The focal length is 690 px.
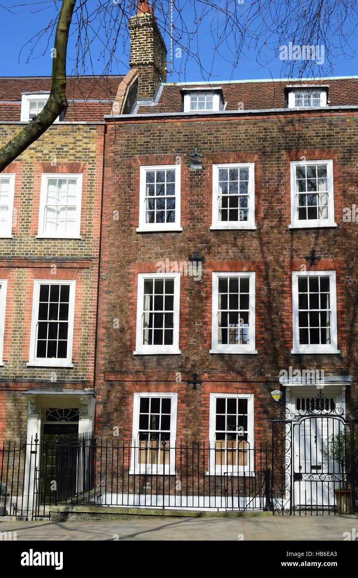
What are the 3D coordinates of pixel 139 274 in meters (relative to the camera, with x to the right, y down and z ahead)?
(-1.13, -0.41, 19.55)

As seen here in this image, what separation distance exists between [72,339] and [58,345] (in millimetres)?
480

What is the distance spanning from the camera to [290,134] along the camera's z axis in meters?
19.6

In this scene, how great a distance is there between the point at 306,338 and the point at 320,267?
200 centimetres

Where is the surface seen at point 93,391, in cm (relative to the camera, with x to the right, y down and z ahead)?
(-234, 281, 1870)

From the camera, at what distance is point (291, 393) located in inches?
723

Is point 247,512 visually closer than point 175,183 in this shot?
Yes

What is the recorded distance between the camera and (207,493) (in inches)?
704

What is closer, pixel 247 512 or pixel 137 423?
pixel 247 512

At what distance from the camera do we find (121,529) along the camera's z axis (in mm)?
12078

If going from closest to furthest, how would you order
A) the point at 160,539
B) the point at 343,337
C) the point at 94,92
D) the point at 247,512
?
the point at 160,539 → the point at 247,512 → the point at 343,337 → the point at 94,92

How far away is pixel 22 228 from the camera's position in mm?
20125

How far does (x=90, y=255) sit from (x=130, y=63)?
8502 mm

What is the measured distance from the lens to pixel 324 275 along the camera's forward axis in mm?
18828

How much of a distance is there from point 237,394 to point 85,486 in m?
4.62

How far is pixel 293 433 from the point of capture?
17.8 m

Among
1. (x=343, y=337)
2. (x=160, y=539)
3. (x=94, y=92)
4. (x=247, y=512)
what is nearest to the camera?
(x=160, y=539)

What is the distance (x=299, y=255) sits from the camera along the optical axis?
18953mm

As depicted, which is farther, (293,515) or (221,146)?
(221,146)

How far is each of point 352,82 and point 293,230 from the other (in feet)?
26.5

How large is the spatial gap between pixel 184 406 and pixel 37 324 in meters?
4.84

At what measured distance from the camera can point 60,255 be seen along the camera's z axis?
19828mm

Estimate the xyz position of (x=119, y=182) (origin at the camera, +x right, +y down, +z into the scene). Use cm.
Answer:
(-175, -313, 2022)
